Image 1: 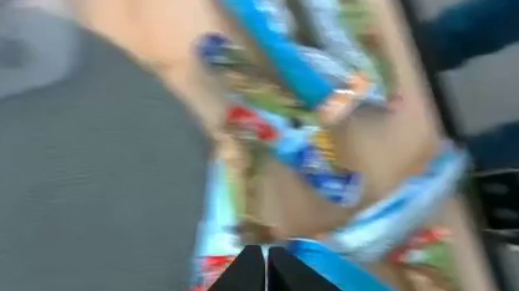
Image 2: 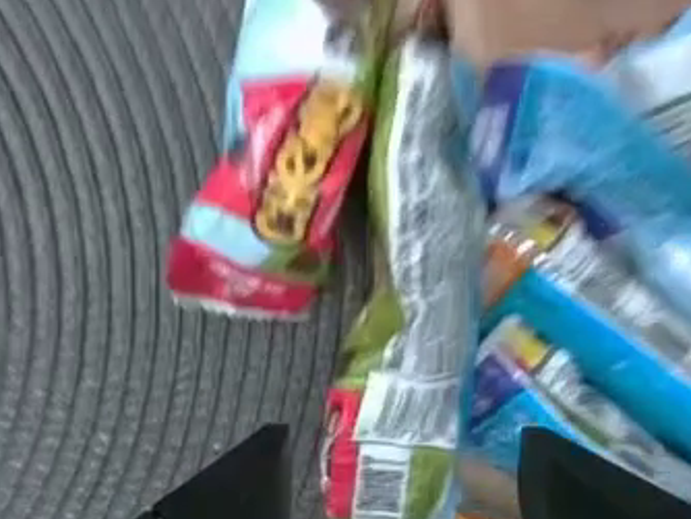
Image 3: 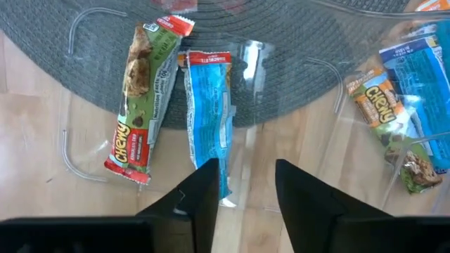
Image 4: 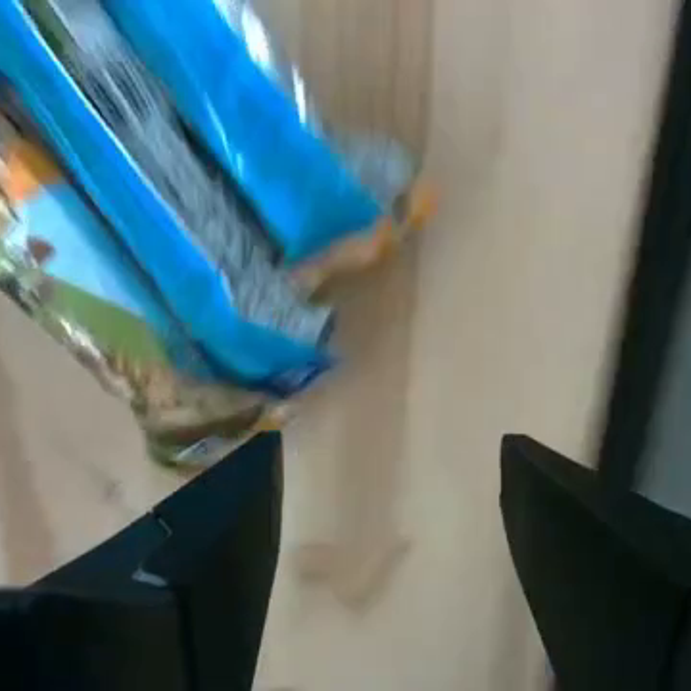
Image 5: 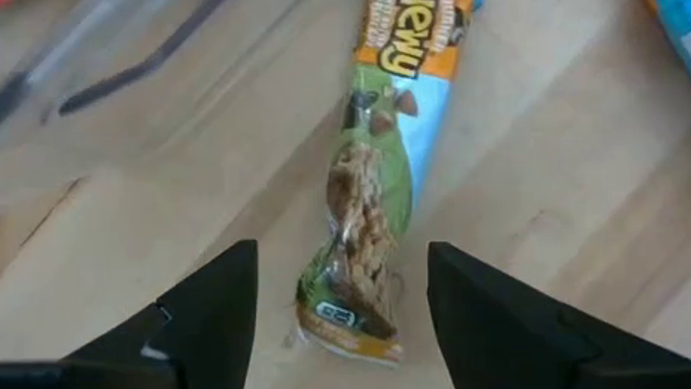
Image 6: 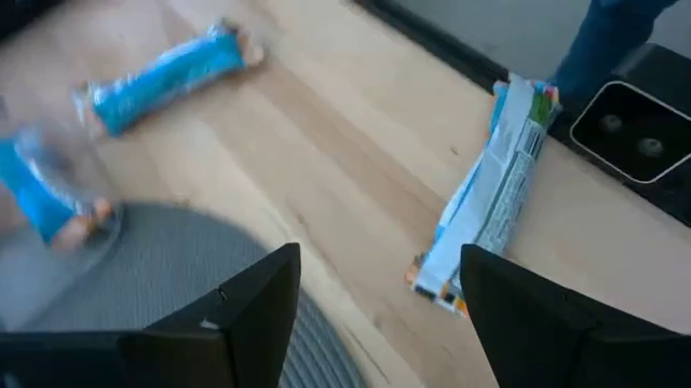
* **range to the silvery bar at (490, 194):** 161 millimeters
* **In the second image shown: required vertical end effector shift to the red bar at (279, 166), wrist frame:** Up 42 millimeters
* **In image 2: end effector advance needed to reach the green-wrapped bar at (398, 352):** 30 millimeters
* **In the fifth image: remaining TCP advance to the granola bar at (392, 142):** 35 millimeters
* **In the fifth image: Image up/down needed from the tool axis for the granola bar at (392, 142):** Up
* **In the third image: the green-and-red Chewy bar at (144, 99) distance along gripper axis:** 62 millimeters
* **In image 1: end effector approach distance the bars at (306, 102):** 163 millimeters
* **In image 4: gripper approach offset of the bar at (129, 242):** 45 millimeters
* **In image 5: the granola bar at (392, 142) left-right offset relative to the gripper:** Right 16 millimeters
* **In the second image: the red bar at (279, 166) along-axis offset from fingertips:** 38 millimeters
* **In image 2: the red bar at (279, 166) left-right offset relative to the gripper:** Left 23 millimeters
